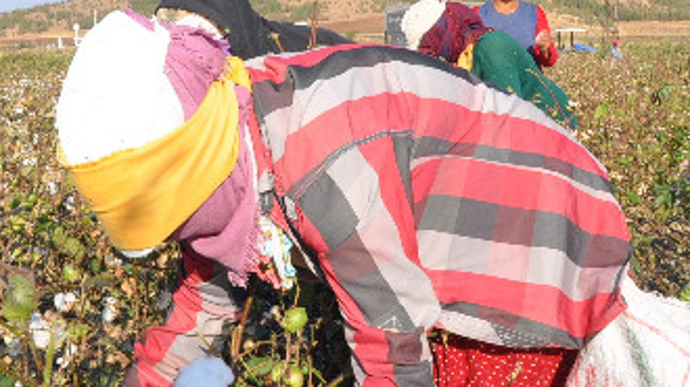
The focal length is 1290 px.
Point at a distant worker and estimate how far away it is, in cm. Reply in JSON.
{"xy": [235, 11], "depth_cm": 307.9}
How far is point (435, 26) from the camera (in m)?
3.95
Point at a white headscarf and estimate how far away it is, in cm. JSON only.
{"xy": [116, 90], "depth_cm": 173.6}
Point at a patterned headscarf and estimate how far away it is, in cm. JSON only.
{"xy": [162, 139], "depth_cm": 174.6}
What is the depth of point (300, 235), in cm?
194.4
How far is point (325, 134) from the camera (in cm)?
188.7
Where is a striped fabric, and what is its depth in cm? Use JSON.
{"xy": [415, 235], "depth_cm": 200.5}
